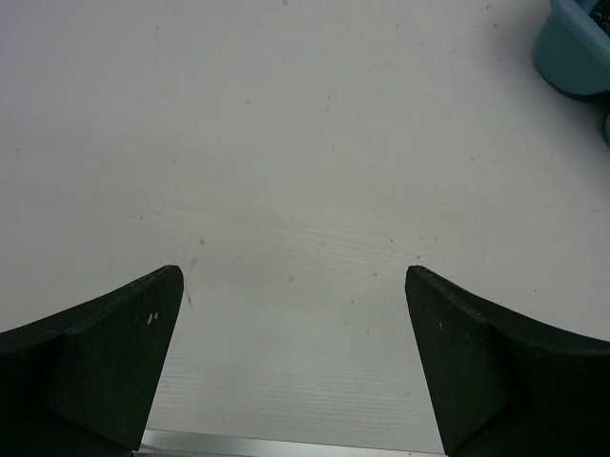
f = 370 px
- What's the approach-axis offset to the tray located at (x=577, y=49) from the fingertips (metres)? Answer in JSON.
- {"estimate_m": 0.304}
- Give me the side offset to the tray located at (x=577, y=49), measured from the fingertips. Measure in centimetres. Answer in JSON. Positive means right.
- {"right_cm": 28.3}
